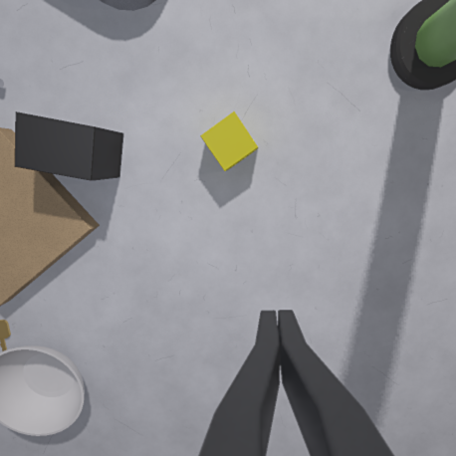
Camera frame question: should the TCP go up or down to point at the box at x=67, y=147?
Answer:
up
Camera frame question: should the TCP go up or down to point at the block at x=229, y=141?
Answer:
up
Camera frame question: should the TCP go up or down to point at the box at x=6, y=219?
Answer:
up
